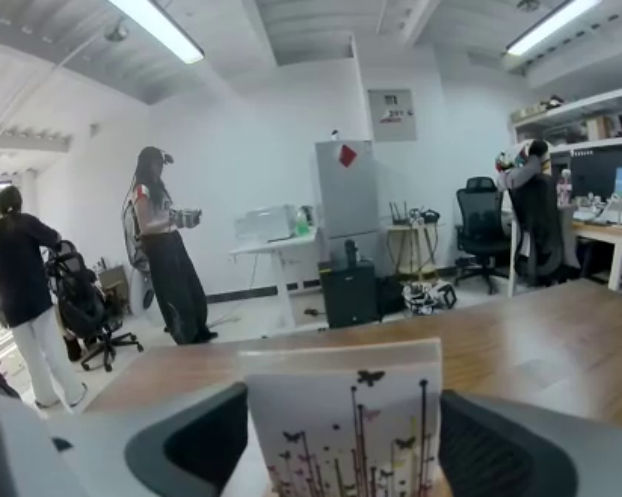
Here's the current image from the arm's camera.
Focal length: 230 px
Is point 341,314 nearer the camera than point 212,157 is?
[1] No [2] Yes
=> 2
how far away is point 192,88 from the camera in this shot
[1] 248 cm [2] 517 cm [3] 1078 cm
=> 1
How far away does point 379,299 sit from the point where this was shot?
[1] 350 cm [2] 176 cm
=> 2
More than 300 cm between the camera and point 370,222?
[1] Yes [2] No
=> 2
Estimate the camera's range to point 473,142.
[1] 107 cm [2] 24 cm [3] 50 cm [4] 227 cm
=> 4
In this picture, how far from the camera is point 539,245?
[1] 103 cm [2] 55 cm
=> 1
